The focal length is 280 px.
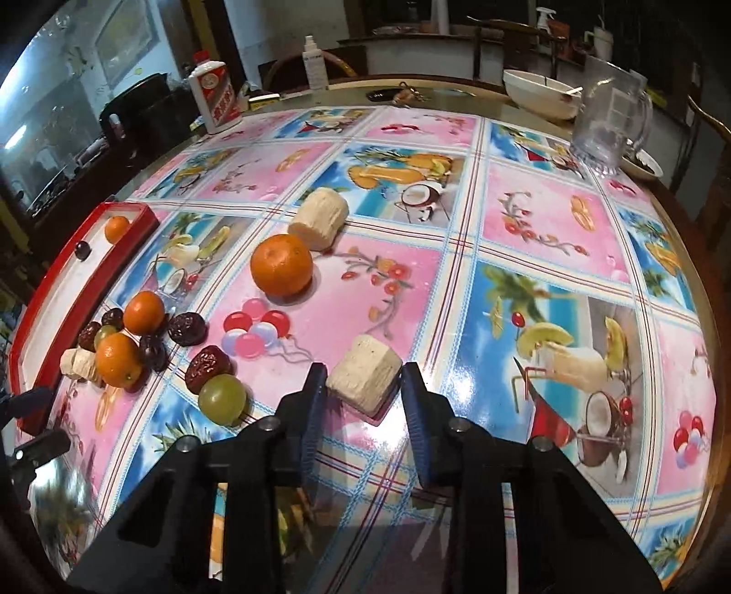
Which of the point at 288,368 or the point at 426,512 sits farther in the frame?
the point at 288,368

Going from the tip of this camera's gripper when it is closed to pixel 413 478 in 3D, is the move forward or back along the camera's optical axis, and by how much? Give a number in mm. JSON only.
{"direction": "back", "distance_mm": 28}

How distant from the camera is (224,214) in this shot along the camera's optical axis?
0.758ft

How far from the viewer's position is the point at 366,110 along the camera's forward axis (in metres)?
0.358

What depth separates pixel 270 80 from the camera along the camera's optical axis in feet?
4.487

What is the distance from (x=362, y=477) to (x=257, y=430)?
6.0 cm

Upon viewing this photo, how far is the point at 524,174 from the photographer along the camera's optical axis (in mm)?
221

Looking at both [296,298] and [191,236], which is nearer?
[296,298]

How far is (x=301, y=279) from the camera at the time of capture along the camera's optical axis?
0.152 metres

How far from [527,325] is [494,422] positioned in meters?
0.058

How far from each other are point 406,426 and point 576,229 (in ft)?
0.654

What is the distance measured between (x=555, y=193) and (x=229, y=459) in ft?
0.970

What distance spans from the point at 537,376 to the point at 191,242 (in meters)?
0.276

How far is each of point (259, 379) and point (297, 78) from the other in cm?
189.3

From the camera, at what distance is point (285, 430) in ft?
0.238

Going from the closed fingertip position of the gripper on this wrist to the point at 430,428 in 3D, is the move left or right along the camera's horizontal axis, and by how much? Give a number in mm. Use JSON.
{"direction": "right", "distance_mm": 18}

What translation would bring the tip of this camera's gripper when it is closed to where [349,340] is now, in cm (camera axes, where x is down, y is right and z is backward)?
(-1.6, -0.8, -1.5)

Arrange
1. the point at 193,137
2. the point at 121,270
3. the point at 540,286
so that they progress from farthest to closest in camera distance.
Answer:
the point at 193,137 > the point at 121,270 > the point at 540,286

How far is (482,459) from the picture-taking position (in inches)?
2.28

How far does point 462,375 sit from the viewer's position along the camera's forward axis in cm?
12.6

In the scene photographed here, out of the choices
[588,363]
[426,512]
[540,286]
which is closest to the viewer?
[426,512]

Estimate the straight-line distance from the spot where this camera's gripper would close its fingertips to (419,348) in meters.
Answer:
0.031

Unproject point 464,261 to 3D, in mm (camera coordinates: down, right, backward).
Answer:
(-25, 63, -165)

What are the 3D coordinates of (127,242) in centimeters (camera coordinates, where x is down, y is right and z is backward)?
(-6.0, -24.2, -20.9)

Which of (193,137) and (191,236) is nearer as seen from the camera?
(191,236)

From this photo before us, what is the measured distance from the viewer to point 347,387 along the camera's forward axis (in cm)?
10.6

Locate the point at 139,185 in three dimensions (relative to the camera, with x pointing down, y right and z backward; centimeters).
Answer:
(-20.9, -40.6, -35.8)
